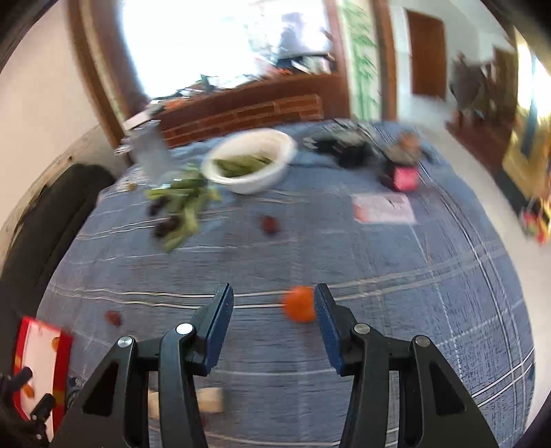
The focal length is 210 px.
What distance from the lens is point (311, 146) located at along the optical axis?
1.283 ft

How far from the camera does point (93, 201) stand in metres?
0.90

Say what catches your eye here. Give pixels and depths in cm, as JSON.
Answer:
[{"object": "small round orange fruit", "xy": [300, 303], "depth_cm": 17.3}]

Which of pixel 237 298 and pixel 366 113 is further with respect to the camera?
pixel 366 113

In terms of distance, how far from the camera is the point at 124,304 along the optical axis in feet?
0.77

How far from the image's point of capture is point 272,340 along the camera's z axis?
0.588 ft

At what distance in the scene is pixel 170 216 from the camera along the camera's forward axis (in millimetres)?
313

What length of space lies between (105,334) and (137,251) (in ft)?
0.49

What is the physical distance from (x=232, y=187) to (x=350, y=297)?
0.22 m

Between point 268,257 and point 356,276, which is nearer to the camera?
point 356,276

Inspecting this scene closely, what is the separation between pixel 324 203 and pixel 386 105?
0.95 m

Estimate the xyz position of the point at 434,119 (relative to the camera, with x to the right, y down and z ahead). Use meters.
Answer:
(2.439, -1.714, 2.169)

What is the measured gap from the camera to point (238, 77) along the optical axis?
874 millimetres

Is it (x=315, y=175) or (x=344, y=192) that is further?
(x=315, y=175)

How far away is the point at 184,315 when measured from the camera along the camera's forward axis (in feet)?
0.69

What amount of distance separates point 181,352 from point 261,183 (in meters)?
0.27

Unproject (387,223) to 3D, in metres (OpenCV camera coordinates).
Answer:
(0.144, -0.011, 0.238)

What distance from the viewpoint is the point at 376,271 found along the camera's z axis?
0.20m
